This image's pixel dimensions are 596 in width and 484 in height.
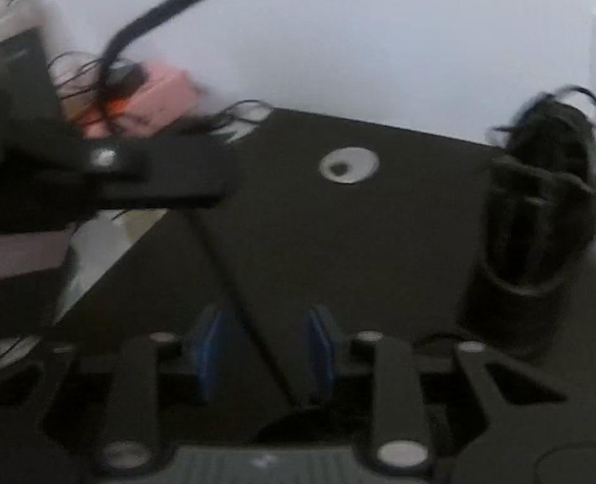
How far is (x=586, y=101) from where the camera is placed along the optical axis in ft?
1.270

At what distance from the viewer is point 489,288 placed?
0.297 metres

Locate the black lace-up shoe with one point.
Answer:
[536, 217]

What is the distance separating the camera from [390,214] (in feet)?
1.425

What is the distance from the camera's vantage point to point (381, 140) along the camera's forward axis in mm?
517

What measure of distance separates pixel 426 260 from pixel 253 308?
0.151m

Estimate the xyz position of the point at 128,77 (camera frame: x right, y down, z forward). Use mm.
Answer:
(-238, -231, 605)

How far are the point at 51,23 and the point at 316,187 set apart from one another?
2.307 feet

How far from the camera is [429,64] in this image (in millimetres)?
464

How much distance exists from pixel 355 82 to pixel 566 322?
1.184 feet

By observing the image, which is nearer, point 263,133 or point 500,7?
point 500,7

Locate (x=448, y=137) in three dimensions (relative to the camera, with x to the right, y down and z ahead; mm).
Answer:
(170, -114, 499)

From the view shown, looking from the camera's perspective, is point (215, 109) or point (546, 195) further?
point (215, 109)

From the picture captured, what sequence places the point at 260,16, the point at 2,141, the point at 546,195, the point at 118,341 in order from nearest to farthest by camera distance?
1. the point at 2,141
2. the point at 546,195
3. the point at 118,341
4. the point at 260,16

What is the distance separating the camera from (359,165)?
492mm

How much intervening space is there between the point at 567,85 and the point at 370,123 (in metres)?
0.239

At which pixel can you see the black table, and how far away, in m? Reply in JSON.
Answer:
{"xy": [397, 231], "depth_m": 0.419}

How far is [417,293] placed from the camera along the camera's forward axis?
0.366m

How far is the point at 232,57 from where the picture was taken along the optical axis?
24.25 inches
